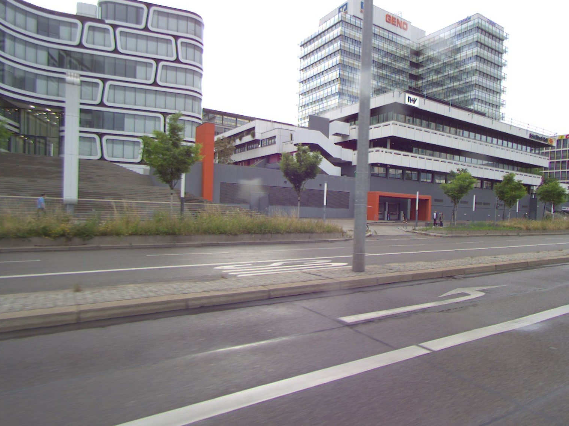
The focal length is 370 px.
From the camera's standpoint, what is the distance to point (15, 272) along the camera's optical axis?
8.63 metres

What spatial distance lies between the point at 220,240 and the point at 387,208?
119 feet

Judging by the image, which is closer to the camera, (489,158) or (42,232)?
(42,232)

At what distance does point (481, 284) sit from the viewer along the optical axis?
24.3 feet

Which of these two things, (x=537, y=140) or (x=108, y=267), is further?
(x=537, y=140)

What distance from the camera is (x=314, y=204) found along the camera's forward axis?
47.6 metres

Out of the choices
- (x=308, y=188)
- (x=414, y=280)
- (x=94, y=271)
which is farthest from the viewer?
(x=308, y=188)

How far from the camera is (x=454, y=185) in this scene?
1297 inches

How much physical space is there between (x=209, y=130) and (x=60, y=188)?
17.2 meters

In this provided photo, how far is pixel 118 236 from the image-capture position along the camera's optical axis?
16.3 meters

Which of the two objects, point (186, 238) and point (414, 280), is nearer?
point (414, 280)

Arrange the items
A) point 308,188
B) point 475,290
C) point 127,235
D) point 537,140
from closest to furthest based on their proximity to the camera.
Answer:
point 475,290
point 127,235
point 308,188
point 537,140

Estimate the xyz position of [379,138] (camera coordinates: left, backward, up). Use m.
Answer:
(-14.65, -55.95, 11.12)

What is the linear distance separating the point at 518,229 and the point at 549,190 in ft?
43.4

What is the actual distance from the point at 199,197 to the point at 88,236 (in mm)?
18807

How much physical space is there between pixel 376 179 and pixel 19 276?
162ft

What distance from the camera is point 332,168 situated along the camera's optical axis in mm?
51770

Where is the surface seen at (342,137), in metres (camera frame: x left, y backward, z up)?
(-9.05, -57.09, 11.31)

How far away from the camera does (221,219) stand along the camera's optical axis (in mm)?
19027

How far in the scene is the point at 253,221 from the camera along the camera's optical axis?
66.5 feet

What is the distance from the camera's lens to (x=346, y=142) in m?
59.1

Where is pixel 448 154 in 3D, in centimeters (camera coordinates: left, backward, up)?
(-3176, -6940, 1089)

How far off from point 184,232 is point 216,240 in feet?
5.00
